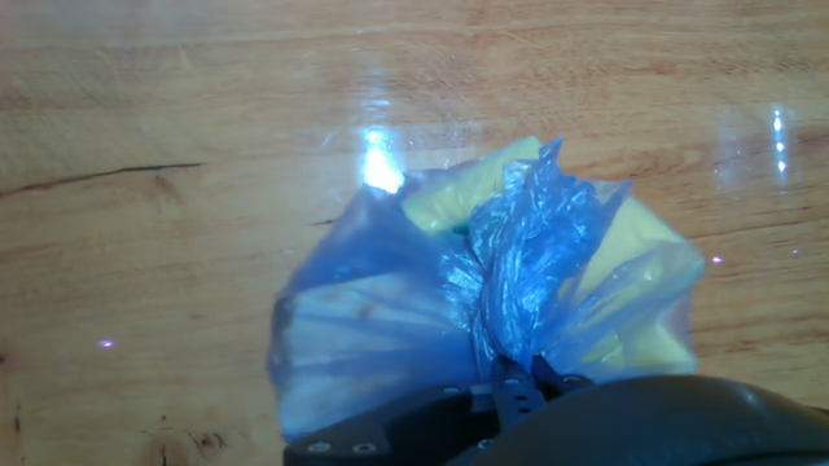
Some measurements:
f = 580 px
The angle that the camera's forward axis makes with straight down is 4 deg.
